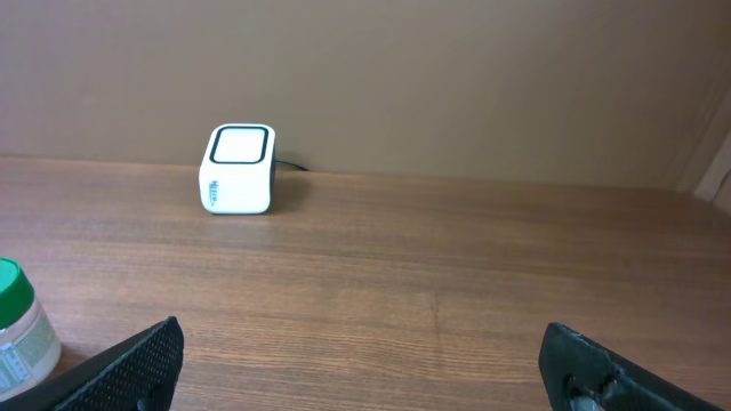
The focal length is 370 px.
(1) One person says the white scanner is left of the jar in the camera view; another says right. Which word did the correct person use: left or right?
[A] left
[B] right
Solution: [B] right
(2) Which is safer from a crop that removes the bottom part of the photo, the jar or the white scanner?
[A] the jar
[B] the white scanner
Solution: [B] the white scanner
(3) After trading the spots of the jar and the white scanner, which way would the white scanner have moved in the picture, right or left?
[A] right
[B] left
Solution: [B] left
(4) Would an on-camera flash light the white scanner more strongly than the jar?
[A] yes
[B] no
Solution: [B] no
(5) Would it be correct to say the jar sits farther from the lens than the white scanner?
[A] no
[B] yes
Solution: [A] no
